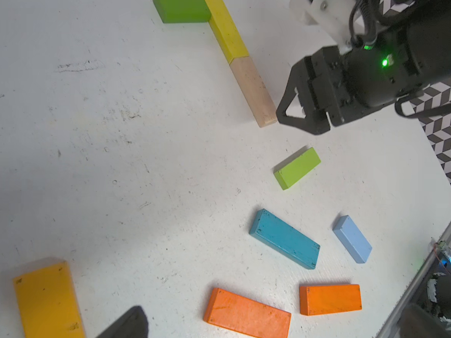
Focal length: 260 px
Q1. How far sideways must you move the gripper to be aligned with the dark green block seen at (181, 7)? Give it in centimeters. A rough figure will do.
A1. 10 cm left

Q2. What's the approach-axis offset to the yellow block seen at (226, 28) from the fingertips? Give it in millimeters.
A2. 323 mm

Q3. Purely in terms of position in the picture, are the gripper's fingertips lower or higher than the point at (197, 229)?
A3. lower

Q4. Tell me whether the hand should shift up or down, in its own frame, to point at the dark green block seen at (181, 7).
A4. up

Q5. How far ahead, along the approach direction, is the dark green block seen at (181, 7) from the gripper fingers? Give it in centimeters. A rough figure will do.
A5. 30 cm

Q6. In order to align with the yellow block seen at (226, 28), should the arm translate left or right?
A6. left

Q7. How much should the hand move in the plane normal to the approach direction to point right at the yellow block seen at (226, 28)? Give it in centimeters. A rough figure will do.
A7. 5 cm left and 9 cm up

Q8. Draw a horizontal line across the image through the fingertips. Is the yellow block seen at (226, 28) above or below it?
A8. above

